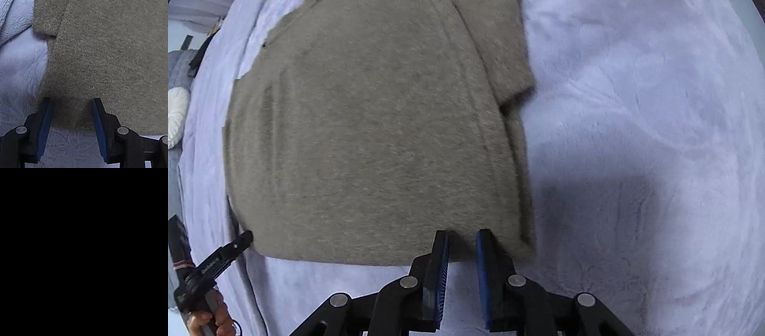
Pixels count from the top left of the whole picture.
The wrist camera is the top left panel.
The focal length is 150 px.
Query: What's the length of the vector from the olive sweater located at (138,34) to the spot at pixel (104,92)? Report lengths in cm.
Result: About 6.6 cm.
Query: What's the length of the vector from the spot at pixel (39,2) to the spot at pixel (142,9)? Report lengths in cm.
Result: About 10.7 cm.
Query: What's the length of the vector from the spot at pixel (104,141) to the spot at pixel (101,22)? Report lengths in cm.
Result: About 9.8 cm.
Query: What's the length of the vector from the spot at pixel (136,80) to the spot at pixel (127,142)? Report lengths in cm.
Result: About 7.6 cm.
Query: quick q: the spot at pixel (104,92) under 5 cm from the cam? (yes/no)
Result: No.
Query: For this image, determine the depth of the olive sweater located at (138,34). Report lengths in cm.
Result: About 13.5 cm.
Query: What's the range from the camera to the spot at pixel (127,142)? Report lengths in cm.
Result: About 7.3 cm.
